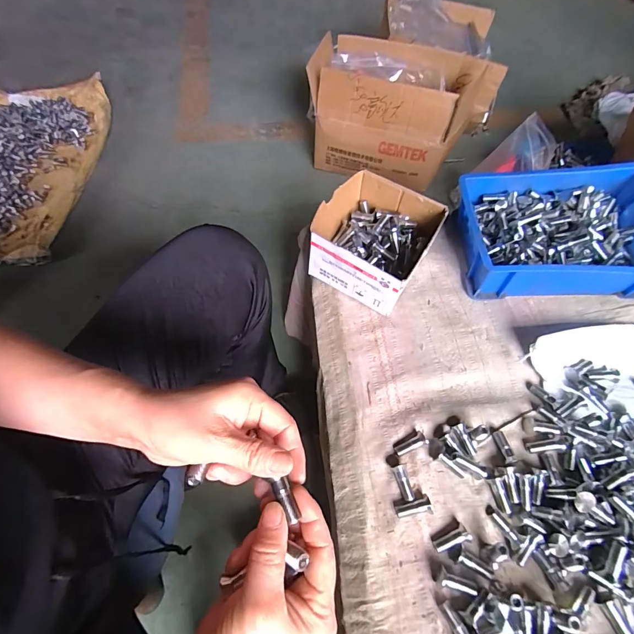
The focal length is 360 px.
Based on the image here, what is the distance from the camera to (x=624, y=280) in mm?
462

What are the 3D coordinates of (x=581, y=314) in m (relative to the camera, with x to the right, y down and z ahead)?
(0.364, -0.003, 0.497)

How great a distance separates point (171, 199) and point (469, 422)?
3.132 ft

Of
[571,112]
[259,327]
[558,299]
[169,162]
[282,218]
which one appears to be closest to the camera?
[259,327]

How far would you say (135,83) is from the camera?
135.2 centimetres

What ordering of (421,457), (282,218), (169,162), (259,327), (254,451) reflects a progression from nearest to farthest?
(254,451)
(421,457)
(259,327)
(282,218)
(169,162)

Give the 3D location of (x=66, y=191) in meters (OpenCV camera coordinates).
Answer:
(-0.686, -0.343, 1.005)

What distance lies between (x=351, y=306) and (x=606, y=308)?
1.165ft

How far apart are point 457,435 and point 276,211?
803mm

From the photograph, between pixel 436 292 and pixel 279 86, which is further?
pixel 279 86

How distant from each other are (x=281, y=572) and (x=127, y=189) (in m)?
1.09

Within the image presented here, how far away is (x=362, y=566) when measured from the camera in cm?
34.5

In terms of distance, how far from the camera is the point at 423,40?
104.6cm

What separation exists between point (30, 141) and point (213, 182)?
0.60 m

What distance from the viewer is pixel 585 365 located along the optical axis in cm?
45.5

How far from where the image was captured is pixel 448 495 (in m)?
0.38

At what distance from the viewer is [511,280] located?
0.46 meters

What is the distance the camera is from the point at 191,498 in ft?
2.07

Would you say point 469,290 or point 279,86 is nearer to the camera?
point 469,290

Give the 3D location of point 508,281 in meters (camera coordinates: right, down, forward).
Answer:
(0.247, -0.045, 0.465)

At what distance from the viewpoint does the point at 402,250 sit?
50.0 centimetres

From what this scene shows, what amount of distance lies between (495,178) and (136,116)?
1192 mm
